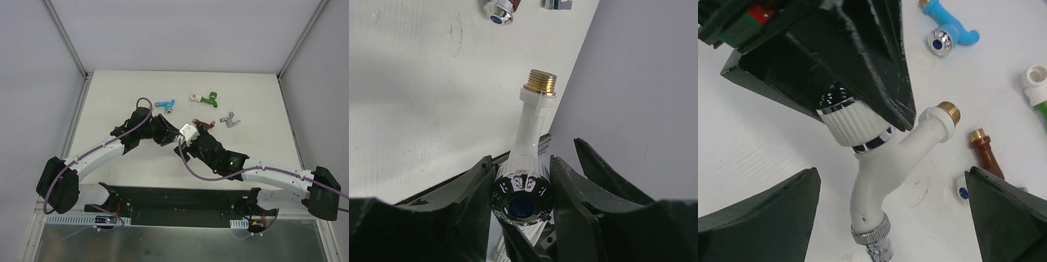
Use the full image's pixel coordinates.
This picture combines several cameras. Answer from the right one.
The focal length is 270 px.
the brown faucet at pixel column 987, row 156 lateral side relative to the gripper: Right
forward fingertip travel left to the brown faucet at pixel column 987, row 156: 13 cm
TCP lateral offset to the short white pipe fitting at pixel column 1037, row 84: Right 21 cm
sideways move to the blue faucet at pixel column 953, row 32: Right 8 cm
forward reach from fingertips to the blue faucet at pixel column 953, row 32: 28 cm
